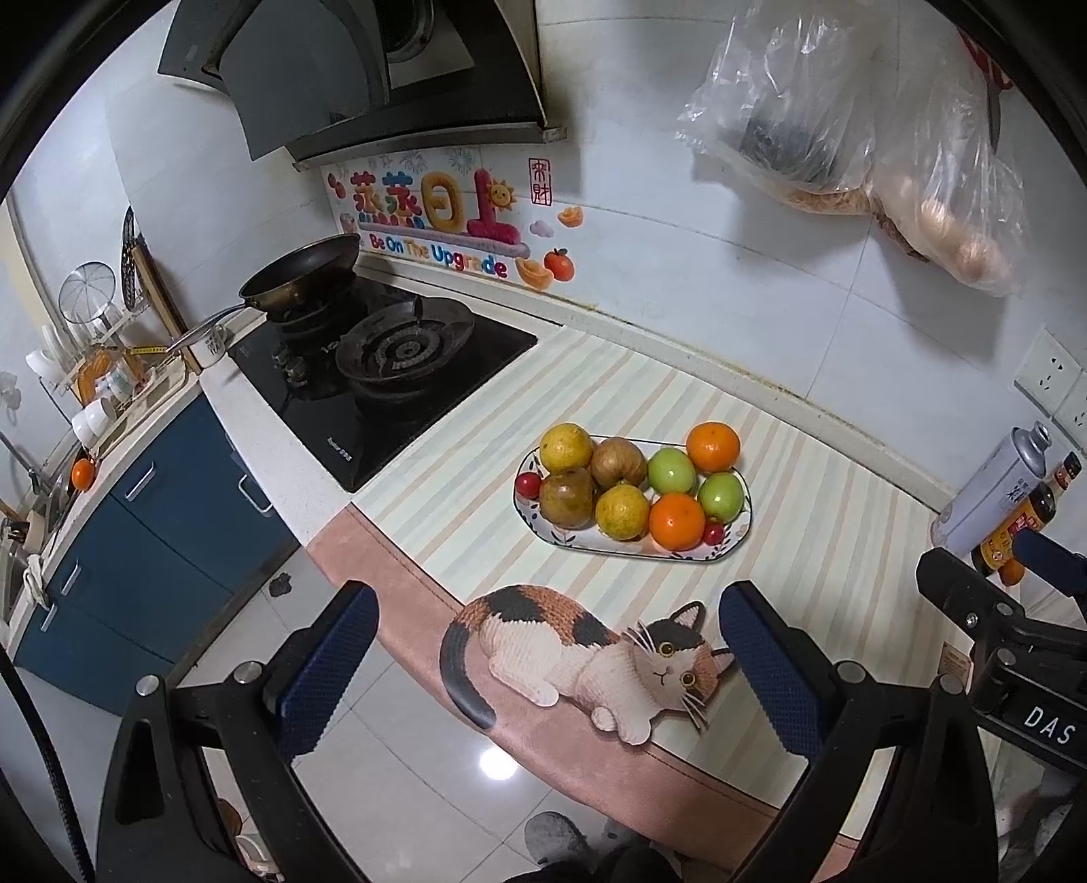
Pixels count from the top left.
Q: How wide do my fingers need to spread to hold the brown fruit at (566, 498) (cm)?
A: 5.6
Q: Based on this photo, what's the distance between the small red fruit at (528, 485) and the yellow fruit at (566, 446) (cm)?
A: 6.0
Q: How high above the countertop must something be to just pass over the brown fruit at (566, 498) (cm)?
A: 7.2
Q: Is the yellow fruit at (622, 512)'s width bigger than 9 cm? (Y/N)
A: N.
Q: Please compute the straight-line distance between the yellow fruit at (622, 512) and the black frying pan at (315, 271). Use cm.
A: 75.3
